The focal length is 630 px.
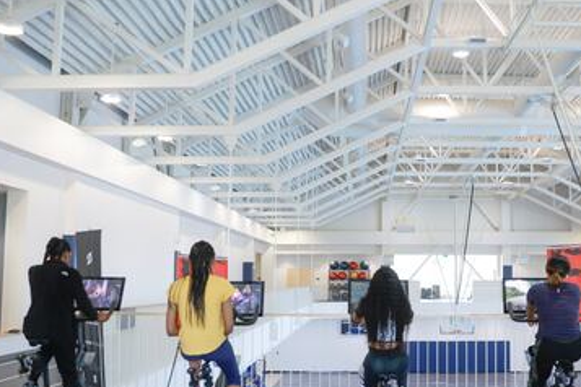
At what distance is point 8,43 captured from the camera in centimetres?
846

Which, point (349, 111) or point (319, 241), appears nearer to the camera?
point (349, 111)

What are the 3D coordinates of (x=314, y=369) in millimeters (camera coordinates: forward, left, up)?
(20692, -826, -5867)

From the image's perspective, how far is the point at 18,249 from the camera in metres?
8.78

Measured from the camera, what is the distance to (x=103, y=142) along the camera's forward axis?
10394mm

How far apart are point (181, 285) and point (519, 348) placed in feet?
53.7

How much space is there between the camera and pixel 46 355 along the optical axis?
13.4ft

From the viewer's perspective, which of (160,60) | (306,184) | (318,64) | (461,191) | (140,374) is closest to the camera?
(140,374)

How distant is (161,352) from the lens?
698 centimetres

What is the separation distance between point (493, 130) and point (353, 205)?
12830 millimetres

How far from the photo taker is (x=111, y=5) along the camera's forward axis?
25.3 feet

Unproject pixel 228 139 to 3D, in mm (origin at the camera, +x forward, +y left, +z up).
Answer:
(11143, 1047, 939)

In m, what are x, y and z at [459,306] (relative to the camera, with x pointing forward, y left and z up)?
(16.81, -4.67, -3.12)

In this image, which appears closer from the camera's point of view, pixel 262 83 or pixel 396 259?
pixel 262 83

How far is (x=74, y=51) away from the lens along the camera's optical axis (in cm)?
888

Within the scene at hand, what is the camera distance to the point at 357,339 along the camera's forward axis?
20.3 meters

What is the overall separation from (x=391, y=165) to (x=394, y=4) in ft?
28.4

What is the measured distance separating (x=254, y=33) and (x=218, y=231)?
32.0 ft

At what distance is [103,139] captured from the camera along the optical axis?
1062cm

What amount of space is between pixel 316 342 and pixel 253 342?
8.85 metres

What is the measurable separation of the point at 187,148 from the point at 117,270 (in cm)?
471

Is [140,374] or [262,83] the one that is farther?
[262,83]

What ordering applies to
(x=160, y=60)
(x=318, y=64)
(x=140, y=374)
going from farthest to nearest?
(x=318, y=64), (x=160, y=60), (x=140, y=374)
